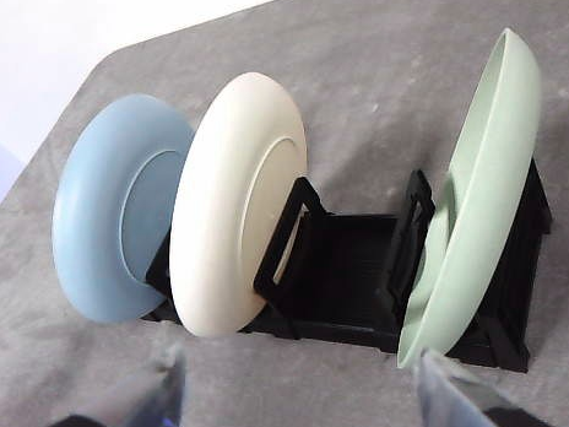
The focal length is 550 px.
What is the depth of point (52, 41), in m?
1.079
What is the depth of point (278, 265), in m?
0.445
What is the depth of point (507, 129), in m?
0.243
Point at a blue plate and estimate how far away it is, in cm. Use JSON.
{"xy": [125, 163], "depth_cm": 43.2}
